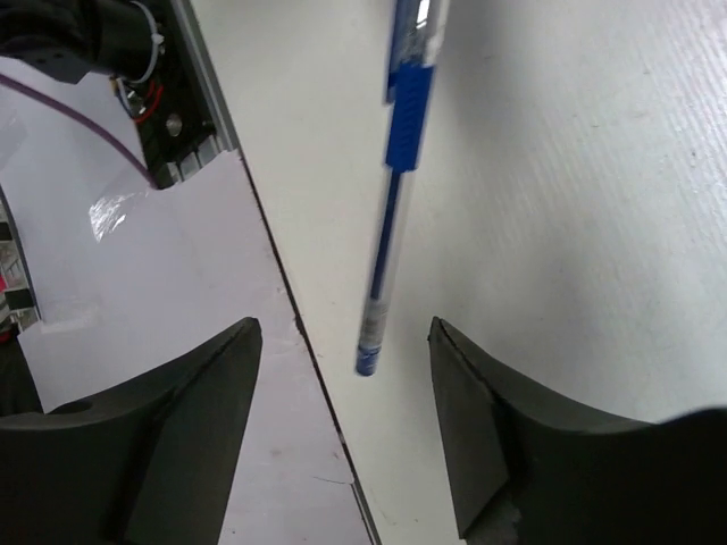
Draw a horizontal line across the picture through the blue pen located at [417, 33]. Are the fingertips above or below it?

Below.

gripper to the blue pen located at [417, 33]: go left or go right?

Right.

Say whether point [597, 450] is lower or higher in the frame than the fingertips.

Lower.

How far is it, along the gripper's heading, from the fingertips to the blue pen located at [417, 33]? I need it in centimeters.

Roughly 3.7 cm.

